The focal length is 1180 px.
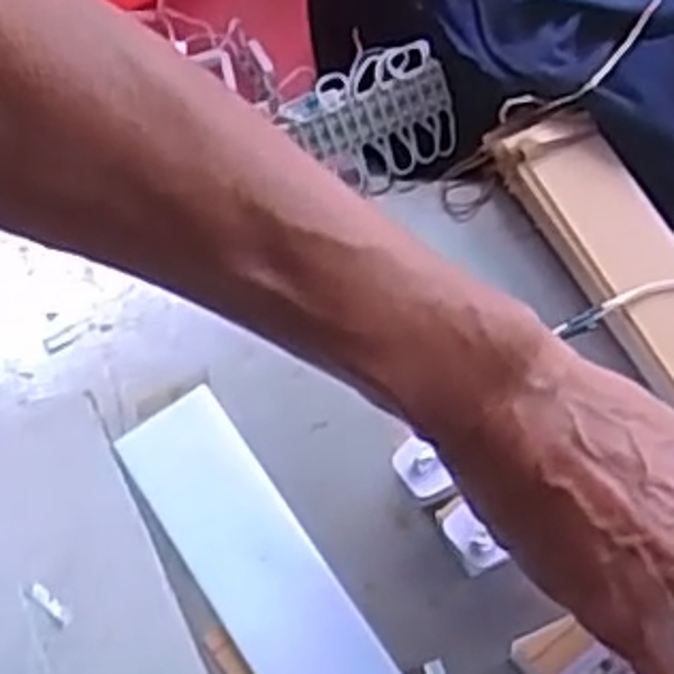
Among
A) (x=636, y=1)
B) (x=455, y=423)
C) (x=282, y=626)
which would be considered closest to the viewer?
(x=455, y=423)

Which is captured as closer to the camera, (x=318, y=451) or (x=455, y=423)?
(x=455, y=423)

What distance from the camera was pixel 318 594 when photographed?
1.698 feet

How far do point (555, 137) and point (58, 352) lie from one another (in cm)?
26.1

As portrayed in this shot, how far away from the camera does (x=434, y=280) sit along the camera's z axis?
37.1 centimetres

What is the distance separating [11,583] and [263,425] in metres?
0.128

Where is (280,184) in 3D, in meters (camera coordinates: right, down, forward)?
(-0.017, -0.045, 0.347)

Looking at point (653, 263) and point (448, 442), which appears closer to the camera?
point (448, 442)

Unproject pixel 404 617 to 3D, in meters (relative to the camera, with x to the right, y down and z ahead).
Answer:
(0.029, 0.120, 0.518)

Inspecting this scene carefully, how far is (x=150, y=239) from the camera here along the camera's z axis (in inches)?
13.44

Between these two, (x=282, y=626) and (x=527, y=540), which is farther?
(x=282, y=626)

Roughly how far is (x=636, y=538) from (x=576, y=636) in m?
0.100

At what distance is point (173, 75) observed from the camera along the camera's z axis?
0.331 meters

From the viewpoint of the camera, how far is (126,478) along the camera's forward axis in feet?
1.801

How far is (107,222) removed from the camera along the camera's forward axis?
0.337 metres

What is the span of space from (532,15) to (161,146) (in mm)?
304

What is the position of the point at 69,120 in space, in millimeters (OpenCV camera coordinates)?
(-70, -57, 313)

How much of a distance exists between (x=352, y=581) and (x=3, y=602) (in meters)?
0.152

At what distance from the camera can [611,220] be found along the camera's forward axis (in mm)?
554

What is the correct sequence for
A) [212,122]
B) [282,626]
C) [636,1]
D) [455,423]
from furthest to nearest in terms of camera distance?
1. [636,1]
2. [282,626]
3. [455,423]
4. [212,122]

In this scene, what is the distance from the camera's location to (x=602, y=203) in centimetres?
55.6

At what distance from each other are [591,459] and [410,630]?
16.3 centimetres

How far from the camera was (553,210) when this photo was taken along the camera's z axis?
1.825ft
